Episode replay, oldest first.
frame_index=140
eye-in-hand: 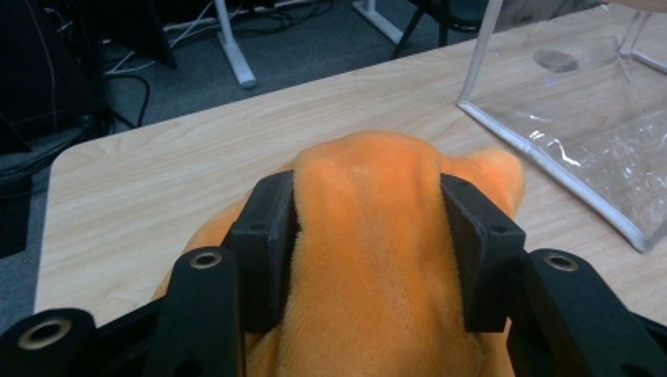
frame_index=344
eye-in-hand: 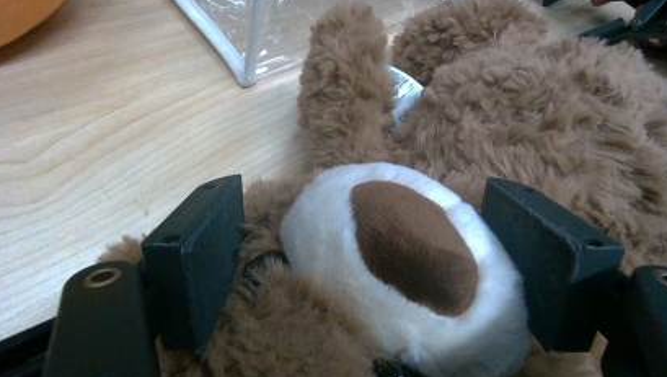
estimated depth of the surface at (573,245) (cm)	7
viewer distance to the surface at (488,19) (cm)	21
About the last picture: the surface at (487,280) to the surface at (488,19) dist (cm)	18
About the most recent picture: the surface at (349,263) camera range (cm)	9
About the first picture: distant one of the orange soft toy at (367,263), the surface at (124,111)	surface at (124,111)
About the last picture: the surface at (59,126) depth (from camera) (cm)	19
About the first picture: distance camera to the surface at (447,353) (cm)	8
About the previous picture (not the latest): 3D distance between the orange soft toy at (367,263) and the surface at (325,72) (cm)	151
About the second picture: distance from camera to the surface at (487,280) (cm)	8
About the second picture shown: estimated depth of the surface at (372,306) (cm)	8
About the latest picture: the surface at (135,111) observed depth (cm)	20
